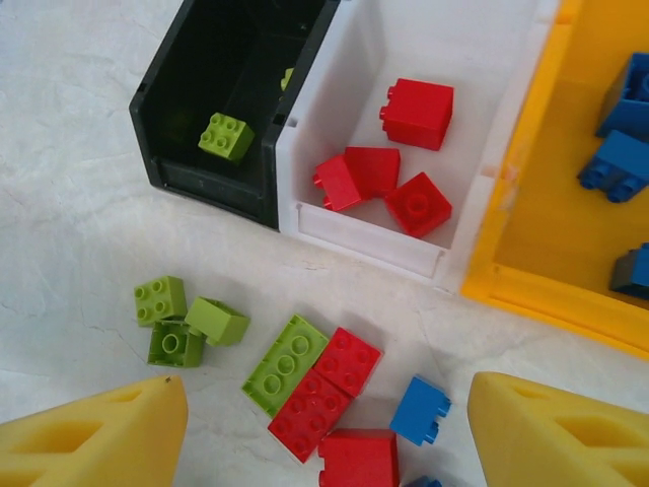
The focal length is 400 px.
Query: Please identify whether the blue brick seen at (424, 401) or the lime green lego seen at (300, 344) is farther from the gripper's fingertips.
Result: the lime green lego
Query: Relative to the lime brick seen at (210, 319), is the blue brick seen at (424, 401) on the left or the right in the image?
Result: right
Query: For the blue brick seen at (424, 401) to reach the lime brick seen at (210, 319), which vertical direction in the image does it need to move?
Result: up
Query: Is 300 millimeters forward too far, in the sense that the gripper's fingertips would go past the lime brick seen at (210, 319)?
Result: yes
